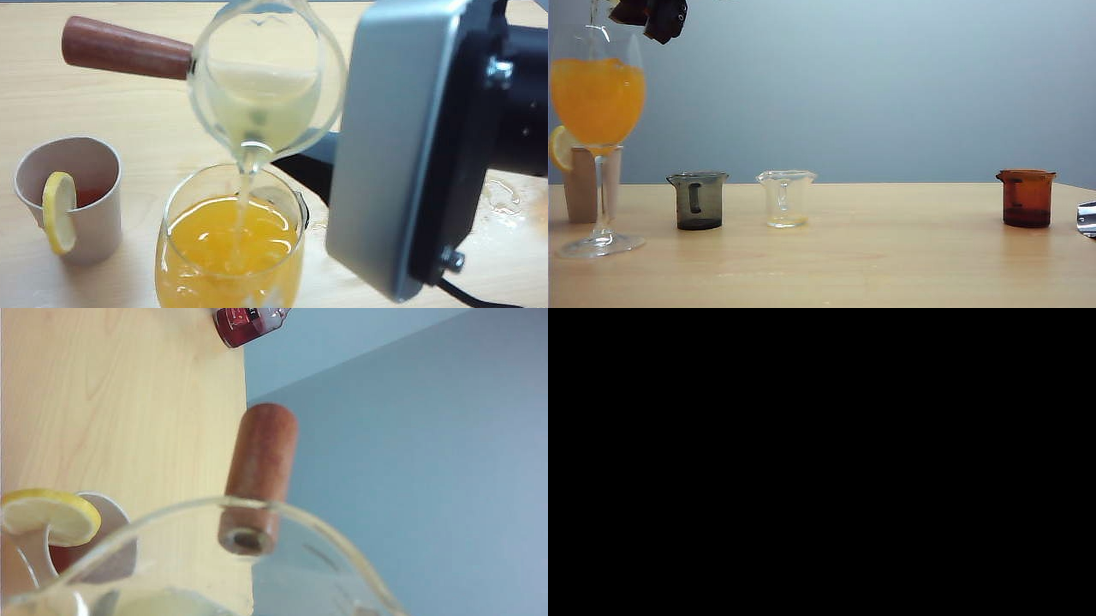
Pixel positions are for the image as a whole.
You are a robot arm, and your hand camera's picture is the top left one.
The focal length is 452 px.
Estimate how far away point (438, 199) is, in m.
0.101
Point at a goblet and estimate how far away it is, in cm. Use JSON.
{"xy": [231, 267], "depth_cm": 21.9}
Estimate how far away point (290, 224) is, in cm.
23.9
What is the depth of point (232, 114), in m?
0.173
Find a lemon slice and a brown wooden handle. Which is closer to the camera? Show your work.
Lemon slice: pixel (60, 214), depth ≈ 30.6 cm
Brown wooden handle: pixel (124, 49), depth ≈ 16.8 cm
Depths: 16.8 < 30.6
Closer: brown wooden handle
